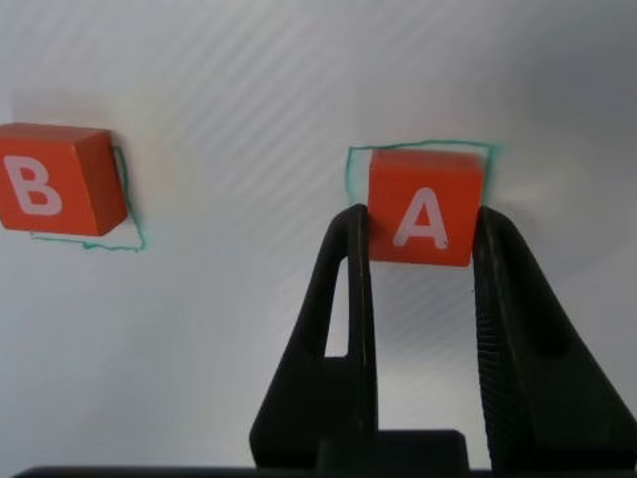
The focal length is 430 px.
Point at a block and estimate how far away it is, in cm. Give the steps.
Location: (48, 167)
Edge pixels: (45, 231), (52, 126)
Size in the image = sqrt((52 - 45)^2 + (231 - 126)^2) = 105 px
Real size ≈ 3.1 cm
Depth = focal length * real size / size in the image = 430 * 3.1 / 105 = 12.7 cm
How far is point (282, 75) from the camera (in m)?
0.118
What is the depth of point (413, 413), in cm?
17.6
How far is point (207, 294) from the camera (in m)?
0.154
